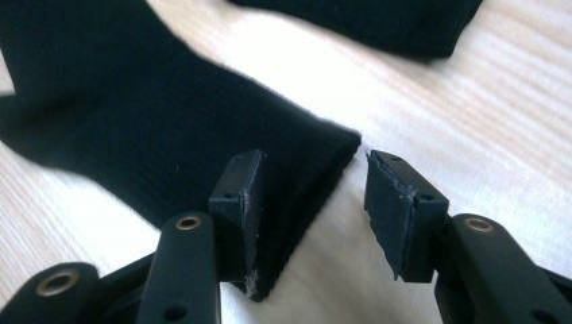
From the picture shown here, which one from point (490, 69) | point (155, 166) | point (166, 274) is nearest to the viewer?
point (166, 274)

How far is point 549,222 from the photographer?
0.107 m

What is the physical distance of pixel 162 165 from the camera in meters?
0.104

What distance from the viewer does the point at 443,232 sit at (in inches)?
2.72

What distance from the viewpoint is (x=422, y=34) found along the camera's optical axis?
0.137m

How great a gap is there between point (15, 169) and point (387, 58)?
17.7 cm

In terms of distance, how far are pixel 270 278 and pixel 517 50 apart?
149mm

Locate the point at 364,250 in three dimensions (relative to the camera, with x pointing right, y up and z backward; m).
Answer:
(0.029, -0.033, -0.108)

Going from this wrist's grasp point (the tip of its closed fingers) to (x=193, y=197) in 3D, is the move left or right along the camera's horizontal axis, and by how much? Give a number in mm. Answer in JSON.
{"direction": "left", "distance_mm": 40}

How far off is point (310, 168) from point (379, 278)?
0.153ft

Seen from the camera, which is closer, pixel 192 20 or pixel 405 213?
pixel 405 213

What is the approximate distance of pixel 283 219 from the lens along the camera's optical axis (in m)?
0.101

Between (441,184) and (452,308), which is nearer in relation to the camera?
(452,308)

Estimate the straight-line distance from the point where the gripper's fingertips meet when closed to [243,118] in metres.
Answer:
0.034

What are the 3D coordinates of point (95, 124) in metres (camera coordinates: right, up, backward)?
(-0.077, 0.015, -0.118)

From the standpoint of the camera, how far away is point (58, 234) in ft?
0.386

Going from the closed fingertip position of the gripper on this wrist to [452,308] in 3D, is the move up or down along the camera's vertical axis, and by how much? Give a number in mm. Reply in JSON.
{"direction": "down", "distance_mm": 25}

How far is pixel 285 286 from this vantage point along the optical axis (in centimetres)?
10.5

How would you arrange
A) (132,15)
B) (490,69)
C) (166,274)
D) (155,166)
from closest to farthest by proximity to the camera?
1. (166,274)
2. (155,166)
3. (490,69)
4. (132,15)

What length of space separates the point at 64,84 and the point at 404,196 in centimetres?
14.8

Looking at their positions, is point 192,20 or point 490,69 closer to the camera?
point 490,69

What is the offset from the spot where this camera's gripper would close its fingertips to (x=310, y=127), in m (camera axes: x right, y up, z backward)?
(0.001, 0.020, -0.002)

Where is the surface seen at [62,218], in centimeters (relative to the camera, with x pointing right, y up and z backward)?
(-9.2, -2.3, -12.0)

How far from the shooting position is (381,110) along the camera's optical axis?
128 mm

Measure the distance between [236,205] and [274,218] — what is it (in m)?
0.028

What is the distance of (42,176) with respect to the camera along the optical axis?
0.128 metres

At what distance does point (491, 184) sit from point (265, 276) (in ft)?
0.306
